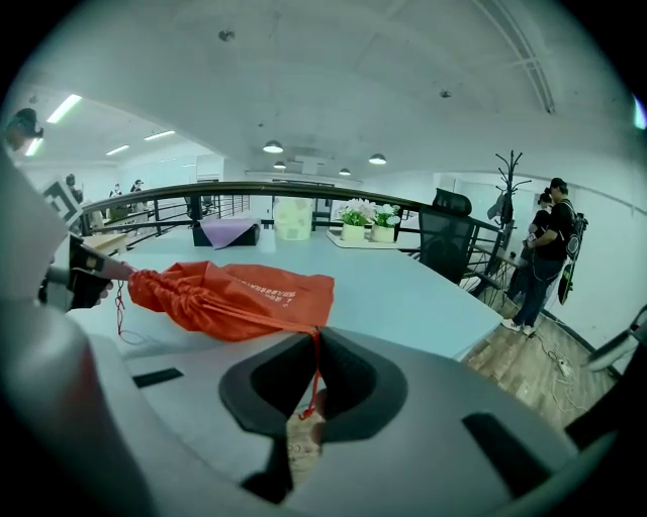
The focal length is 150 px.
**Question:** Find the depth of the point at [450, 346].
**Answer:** 18.6 centimetres.

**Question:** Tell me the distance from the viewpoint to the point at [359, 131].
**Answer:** 372.0 centimetres.

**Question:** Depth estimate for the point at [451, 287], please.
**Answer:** 37.8 centimetres.

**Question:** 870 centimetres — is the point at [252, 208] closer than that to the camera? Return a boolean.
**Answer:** True

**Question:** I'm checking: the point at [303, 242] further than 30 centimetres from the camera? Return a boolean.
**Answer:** True

